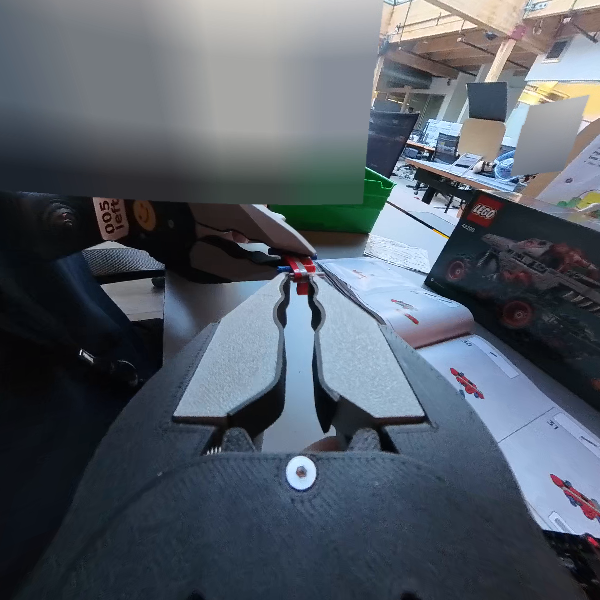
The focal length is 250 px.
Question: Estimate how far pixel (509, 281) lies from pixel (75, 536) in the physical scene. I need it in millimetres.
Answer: They're about 382 millimetres apart.

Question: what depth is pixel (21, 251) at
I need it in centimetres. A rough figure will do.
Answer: Roughly 14 centimetres from the viewpoint.

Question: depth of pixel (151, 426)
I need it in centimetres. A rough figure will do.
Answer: Its depth is about 6 centimetres.

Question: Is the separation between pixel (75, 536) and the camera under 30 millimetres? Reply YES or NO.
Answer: NO.

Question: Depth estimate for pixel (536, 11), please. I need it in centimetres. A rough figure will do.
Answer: Roughly 459 centimetres.

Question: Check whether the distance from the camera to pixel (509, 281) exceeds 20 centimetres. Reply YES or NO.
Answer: YES.

